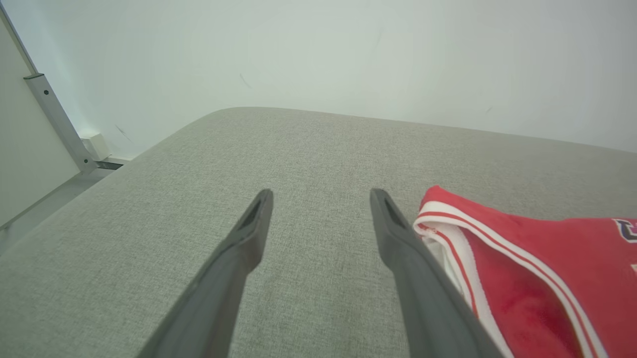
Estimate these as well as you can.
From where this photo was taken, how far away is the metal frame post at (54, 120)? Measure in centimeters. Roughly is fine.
60 centimeters
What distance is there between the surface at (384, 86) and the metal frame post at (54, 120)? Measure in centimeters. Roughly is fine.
86 centimeters
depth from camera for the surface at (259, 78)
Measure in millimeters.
581 millimeters
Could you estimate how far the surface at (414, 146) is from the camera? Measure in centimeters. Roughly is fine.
33 centimeters
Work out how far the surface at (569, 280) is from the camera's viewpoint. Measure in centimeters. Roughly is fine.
13 centimeters
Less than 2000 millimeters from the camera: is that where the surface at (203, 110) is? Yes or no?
Yes
